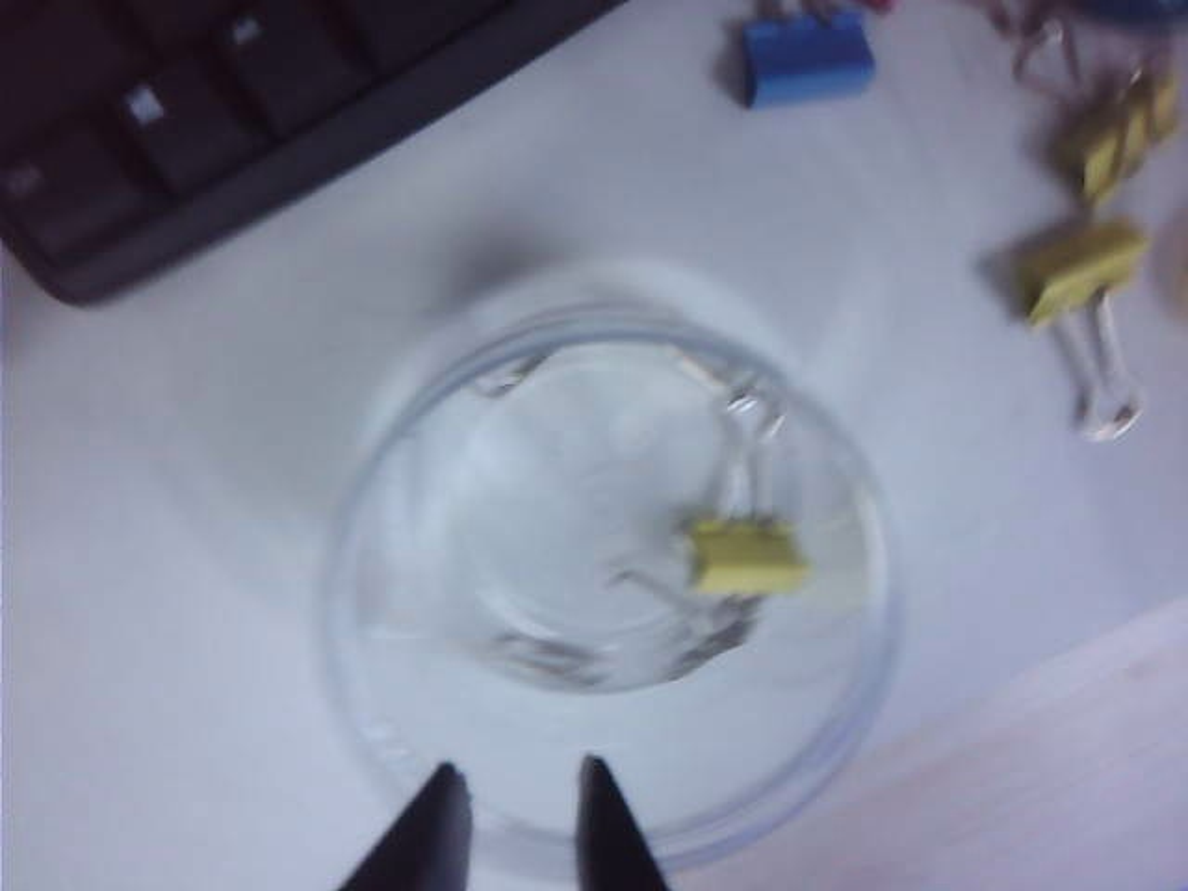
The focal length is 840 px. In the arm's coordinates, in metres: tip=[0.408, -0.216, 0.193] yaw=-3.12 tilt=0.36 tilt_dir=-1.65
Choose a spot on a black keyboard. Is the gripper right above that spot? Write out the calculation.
Black keyboard: at (162, 121)
Where the gripper would land: (555, 536)
Gap right in the picture ≈ -0.074 m
Gap up in the picture ≈ 0.087 m
Picture right, in the arm's axes = (cos(yaw), sin(yaw)) = (cos(-3.12), sin(-3.12)) = (-1.000, -0.022)
Picture up, in the arm's axes = (-sin(yaw), cos(yaw)) = (0.022, -1.000)
Move = gap right · picture right + gap up · picture up = -0.074 · (-1.000, -0.022) + 0.087 · (0.022, -1.000) = (0.076, -0.085) m
New position = tip + move = (0.408, -0.216) + (0.076, -0.085) = (0.484, -0.301) m
Length of the move = √(0.076² + (-0.085)²) = 0.114 m
Lined up (within 0.02 m)? 0.114 ≥ 0.02, so no
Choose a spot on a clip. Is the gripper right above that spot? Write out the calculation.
Clip: at (802, 56)
Where the gripper would land: (555, 536)
Gap right in the picture ≈ 0.049 m
Gap up in the picture ≈ 0.107 m
Picture right, in the arm's axes = (cos(yaw), sin(yaw)) = (cos(-3.12), sin(-3.12)) = (-1.000, -0.022)
Picture up, in the arm's axes = (-sin(yaw), cos(yaw)) = (0.022, -1.000)
Move = gap right · picture right + gap up · picture up = 0.049 · (-1.000, -0.022) + 0.107 · (0.022, -1.000) = (-0.047, -0.108) m
New position = tip + move = (0.408, -0.216) + (-0.047, -0.108) = (0.361, -0.324) m
Length of the move = √((-0.047)² + (-0.108)²) = 0.118 m
Lined up (within 0.02 m)? 0.118 ≥ 0.02, so no
